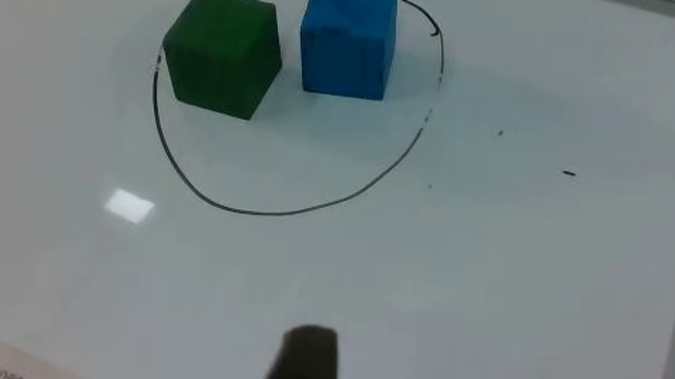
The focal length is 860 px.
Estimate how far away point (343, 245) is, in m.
0.448
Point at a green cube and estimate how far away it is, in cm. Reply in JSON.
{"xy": [224, 52], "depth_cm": 47.3}
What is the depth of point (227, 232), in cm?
45.6
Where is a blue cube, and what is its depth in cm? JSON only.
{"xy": [348, 36], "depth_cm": 47.3}
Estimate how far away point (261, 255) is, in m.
0.446
